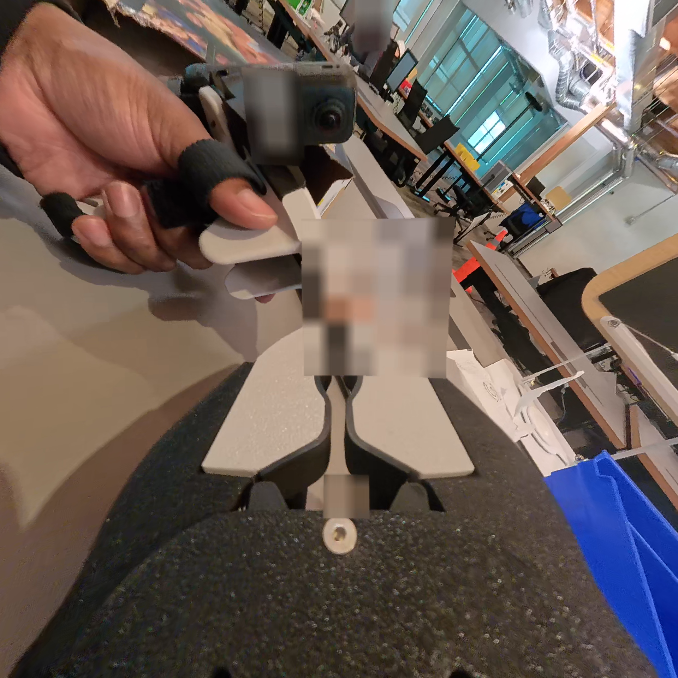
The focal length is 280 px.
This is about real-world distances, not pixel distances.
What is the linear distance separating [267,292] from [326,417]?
0.116 m

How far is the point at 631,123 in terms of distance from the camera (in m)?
4.087

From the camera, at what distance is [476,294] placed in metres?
3.616

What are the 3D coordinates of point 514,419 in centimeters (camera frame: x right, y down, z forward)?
(23.3, 10.7, 37.8)

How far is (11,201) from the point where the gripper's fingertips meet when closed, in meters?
0.210

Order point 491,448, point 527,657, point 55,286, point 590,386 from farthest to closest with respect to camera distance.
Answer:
point 590,386 > point 55,286 > point 491,448 > point 527,657

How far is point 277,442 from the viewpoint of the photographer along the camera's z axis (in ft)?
0.228

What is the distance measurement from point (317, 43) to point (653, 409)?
3527 mm

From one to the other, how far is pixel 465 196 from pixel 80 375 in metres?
4.763

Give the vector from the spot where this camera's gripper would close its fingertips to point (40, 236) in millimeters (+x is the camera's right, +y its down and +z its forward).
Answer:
(-178, -52, 26)

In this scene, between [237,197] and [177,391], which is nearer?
[237,197]

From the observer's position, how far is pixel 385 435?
7.2 centimetres

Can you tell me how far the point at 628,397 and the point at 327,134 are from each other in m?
4.741

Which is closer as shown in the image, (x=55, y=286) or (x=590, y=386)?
(x=55, y=286)

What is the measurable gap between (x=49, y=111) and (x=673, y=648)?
0.628 metres

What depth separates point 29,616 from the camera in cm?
10.2

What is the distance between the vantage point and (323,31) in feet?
8.038

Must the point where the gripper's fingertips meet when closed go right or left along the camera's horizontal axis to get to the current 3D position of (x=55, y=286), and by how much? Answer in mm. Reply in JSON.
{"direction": "left", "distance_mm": 160}

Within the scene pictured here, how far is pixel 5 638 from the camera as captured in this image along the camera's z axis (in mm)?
97

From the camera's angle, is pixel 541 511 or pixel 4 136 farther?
pixel 4 136

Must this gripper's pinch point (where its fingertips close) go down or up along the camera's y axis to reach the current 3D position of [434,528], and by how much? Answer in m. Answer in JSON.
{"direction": "down", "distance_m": 0.043}

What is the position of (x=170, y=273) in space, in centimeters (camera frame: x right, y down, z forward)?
(-12.4, -4.8, 20.9)

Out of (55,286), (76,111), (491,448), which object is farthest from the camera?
(55,286)

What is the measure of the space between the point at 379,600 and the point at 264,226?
0.460ft

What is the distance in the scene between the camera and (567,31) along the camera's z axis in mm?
4111

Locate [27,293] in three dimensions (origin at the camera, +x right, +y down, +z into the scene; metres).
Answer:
(-0.166, -0.024, 0.151)

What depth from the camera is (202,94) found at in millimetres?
154
